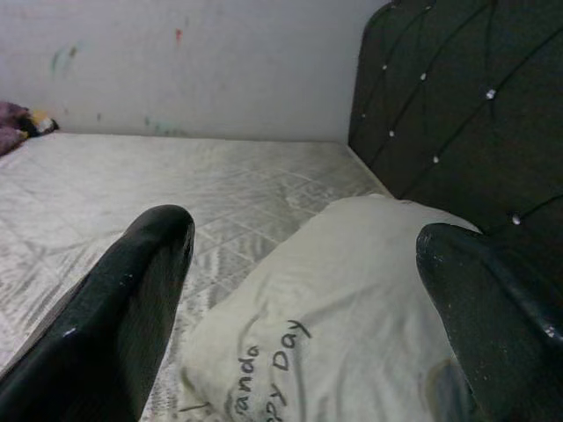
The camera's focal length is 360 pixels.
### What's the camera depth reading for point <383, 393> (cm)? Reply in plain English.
Estimated at 35 cm.

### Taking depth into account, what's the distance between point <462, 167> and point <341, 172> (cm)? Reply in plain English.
It's about 50 cm.

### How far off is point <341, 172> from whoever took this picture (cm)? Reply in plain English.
It's 123 cm away.

